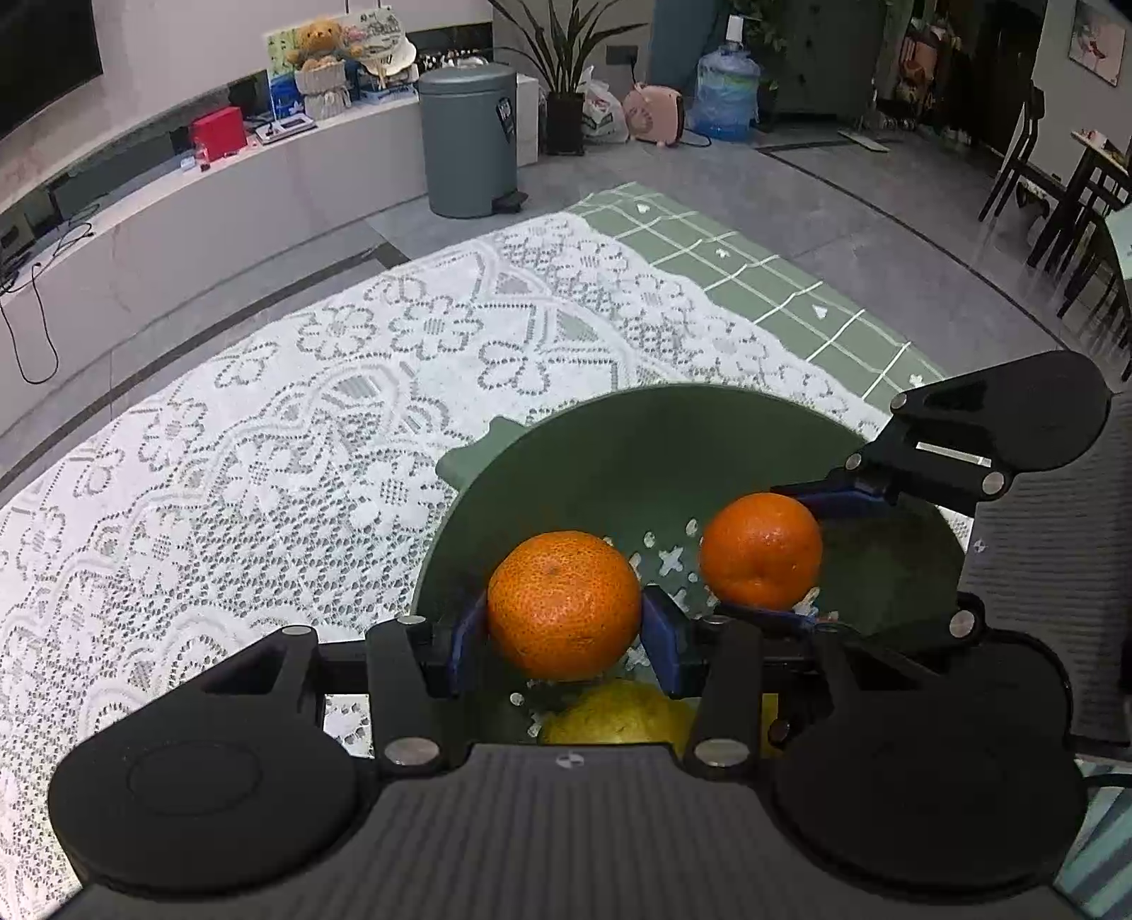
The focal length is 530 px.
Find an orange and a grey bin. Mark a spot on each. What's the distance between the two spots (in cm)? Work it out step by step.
Orange: pixel (564, 599), depth ≈ 13.7 cm
Grey bin: pixel (465, 103), depth ≈ 101.2 cm
Offset across the image ≈ 93.8 cm
Depth offset = 101.2 - 13.7 = 87.5 cm
Total distance = √(offset across the image² + depth offset²) = √(93.8² + 87.5²) = 128.3 cm
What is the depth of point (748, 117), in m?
1.763
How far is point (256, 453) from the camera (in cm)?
27.5
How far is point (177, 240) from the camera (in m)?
0.937
